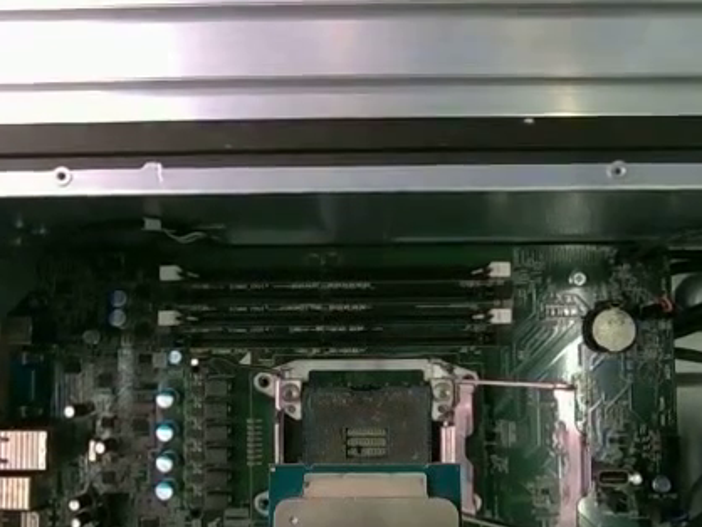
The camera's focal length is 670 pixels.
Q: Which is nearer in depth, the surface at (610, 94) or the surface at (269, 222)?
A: the surface at (269, 222)
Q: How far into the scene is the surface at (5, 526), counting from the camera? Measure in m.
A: 0.281m
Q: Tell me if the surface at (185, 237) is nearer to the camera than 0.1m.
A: no
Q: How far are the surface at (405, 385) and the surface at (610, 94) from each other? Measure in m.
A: 0.180m
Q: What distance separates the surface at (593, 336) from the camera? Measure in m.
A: 0.306m
